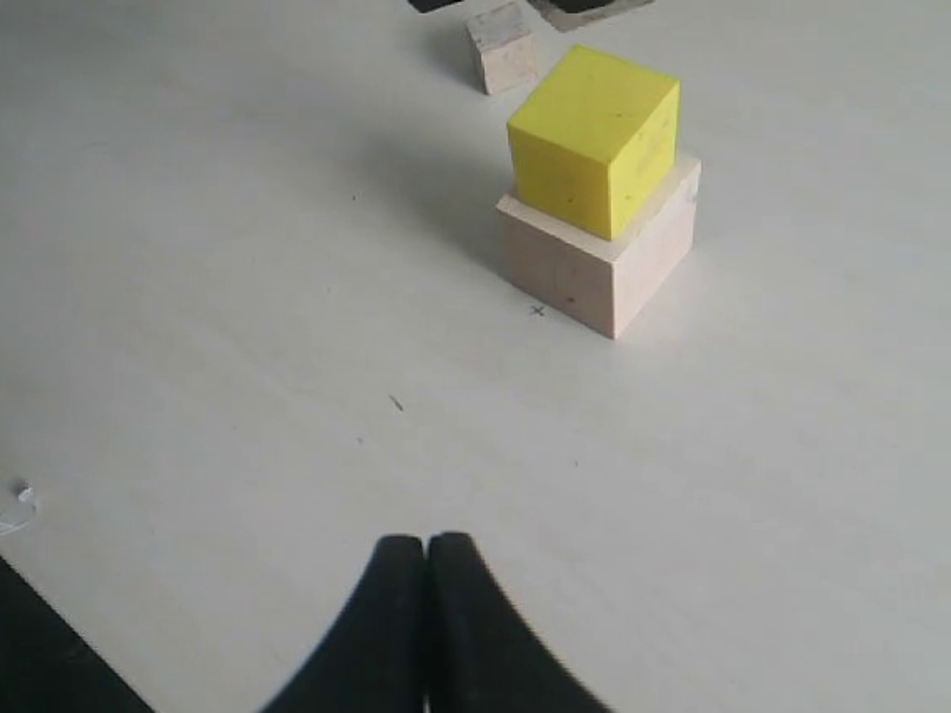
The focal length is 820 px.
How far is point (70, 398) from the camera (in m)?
0.562
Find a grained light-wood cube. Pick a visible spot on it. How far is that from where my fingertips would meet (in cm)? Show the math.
Where the fingertips would meet: pixel (425, 598), depth ≈ 12.0 cm
Grained light-wood cube: pixel (587, 275), depth ≈ 45.5 cm
Ahead = object depth − fingertip depth = 45.5 − 12.0 = 33.5 cm
Right of the fingertips ≈ 9.4 cm
Down from the fingertips ≈ -8.5 cm
Distance = √(ahead² + right² + down²) = √(33.5² + 9.4² + (-8.5)²) = 35.8 cm
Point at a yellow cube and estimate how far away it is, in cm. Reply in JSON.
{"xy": [593, 137], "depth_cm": 39.0}
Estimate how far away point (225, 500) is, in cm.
49.9
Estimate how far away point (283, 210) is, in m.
0.605
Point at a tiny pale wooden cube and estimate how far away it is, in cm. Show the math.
Location: (502, 37)
Edges: (474, 59), (532, 37)
Size in pixels = √((532 − 474)² + (59 − 37)²) = 62 px
Actual size ≈ 4.3 cm
Distance from the camera = focal length × actual size ÷ size in pixels = 820 × 4.3 ÷ 62 = 56.9 cm
